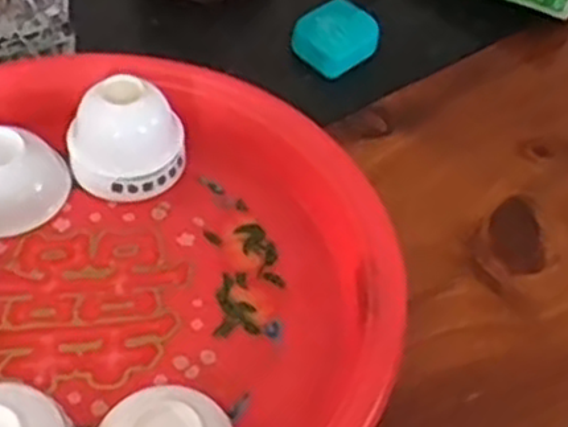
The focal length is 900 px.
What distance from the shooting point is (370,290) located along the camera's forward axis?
379mm

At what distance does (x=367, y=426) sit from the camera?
332mm

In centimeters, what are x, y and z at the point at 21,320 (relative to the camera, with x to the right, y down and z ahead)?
(-10.8, 4.4, 37.7)

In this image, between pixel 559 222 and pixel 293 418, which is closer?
pixel 293 418

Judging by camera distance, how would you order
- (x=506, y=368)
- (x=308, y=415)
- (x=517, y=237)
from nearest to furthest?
1. (x=308, y=415)
2. (x=506, y=368)
3. (x=517, y=237)

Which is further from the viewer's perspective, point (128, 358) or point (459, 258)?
point (459, 258)

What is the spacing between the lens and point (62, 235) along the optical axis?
16.12 inches

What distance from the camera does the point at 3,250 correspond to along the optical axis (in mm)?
401

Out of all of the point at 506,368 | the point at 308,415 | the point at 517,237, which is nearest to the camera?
the point at 308,415

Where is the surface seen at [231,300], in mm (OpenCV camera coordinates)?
(-22, 37, 392)

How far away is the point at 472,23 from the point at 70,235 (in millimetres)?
280

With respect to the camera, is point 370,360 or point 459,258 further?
point 459,258

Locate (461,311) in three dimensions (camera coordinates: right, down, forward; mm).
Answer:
(80, 43, 406)

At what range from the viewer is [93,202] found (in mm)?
422

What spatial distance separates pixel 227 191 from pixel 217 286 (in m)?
0.06

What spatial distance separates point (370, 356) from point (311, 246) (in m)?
0.07

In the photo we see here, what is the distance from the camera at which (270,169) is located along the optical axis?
0.43 metres

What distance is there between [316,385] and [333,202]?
0.09m

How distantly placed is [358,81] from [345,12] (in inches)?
2.10

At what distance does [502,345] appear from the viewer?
1.288 ft

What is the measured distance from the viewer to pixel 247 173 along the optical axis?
0.43 m

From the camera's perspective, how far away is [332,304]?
1.256ft

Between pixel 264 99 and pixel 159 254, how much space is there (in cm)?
9.3
